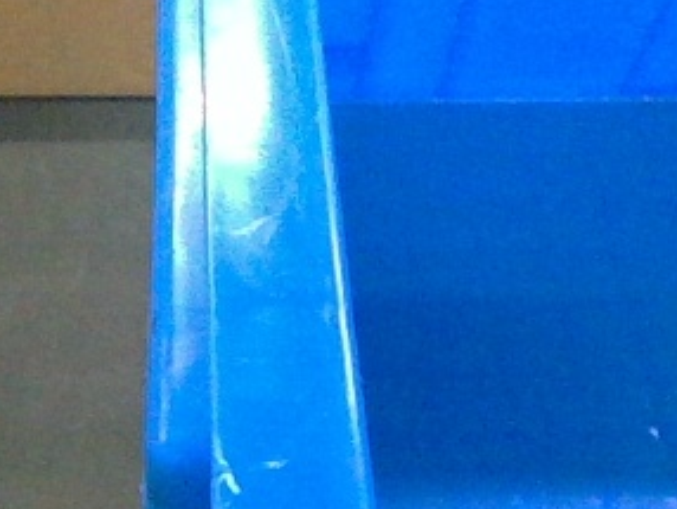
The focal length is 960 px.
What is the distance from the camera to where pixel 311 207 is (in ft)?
0.345

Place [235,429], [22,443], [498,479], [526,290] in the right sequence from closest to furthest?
[235,429], [498,479], [526,290], [22,443]

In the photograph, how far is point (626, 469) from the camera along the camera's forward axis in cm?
27.8

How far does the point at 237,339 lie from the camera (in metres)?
0.093

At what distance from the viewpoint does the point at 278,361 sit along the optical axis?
0.091 m

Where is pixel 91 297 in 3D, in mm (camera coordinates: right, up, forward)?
(-178, -30, 682)

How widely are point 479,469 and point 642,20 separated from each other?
0.146 metres

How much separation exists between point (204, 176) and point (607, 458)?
0.206 m

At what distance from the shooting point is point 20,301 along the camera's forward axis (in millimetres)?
670

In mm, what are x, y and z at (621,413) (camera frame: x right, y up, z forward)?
(83, -48, 293)

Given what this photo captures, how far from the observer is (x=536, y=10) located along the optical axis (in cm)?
30.5

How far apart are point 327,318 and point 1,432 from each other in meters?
0.493

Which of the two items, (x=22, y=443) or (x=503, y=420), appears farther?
(x=22, y=443)

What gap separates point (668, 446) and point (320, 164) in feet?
0.696

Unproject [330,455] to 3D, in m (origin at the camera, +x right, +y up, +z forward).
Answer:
(-0.001, -0.018, 0.084)

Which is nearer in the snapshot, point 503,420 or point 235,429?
point 235,429

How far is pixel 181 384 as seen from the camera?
0.092 m

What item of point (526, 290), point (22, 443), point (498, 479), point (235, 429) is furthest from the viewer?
point (22, 443)

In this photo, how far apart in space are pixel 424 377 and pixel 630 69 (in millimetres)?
112

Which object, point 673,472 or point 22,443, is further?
point 22,443

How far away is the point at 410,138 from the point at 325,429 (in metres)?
0.214

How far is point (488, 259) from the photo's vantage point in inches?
11.91

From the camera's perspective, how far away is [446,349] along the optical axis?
0.964ft
